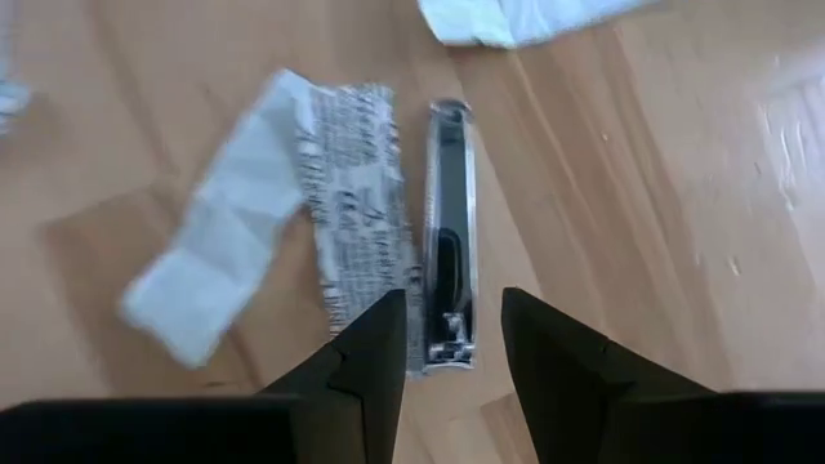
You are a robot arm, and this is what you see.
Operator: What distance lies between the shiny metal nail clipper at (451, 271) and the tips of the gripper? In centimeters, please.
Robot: 1.5
